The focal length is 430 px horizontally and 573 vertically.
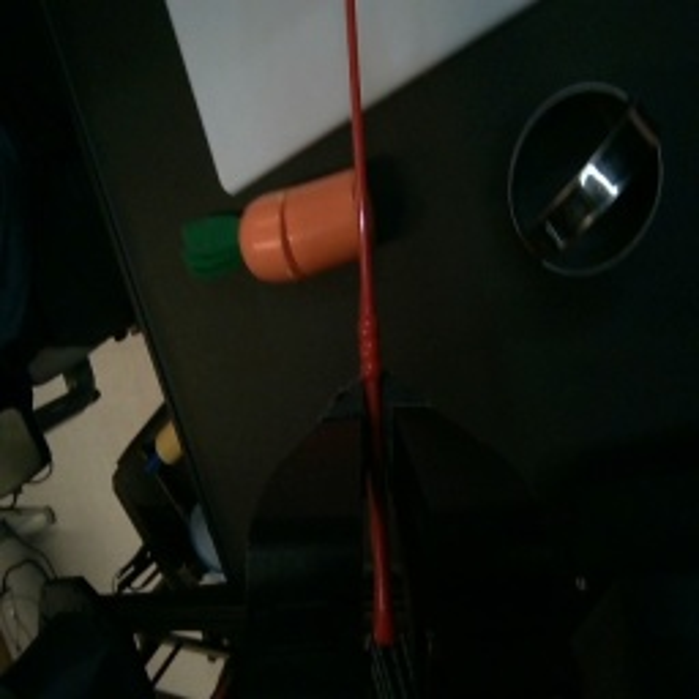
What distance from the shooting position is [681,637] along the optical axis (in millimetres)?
185

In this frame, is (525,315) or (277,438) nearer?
(525,315)

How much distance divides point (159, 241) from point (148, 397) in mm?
1146

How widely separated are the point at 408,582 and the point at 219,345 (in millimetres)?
229

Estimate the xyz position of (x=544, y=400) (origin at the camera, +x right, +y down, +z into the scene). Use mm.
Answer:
(102, 20, 225)

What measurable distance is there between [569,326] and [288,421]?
0.181 m

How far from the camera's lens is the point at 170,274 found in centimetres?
30.6

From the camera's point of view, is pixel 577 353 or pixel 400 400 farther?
pixel 577 353

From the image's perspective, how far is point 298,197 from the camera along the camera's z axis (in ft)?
0.727

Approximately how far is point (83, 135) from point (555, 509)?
36.7 cm

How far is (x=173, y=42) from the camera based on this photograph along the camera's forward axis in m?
0.262

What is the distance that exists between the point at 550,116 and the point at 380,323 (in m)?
0.116

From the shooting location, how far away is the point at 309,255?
0.728 feet

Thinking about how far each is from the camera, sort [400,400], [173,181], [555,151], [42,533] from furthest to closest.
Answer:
[42,533]
[173,181]
[555,151]
[400,400]

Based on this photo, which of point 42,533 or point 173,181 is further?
point 42,533

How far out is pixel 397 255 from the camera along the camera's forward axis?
23.9 centimetres

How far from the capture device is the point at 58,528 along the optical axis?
5.478ft

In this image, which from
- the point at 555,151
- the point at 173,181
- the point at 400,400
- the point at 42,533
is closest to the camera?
the point at 400,400

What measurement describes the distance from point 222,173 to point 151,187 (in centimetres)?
6.3

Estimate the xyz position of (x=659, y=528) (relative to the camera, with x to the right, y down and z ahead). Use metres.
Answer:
(0.157, 0.068, 0.216)

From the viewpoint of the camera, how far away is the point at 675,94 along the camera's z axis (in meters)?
0.177

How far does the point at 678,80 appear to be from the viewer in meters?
0.176

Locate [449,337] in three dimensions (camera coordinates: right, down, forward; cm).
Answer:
(5.4, -0.5, 23.8)
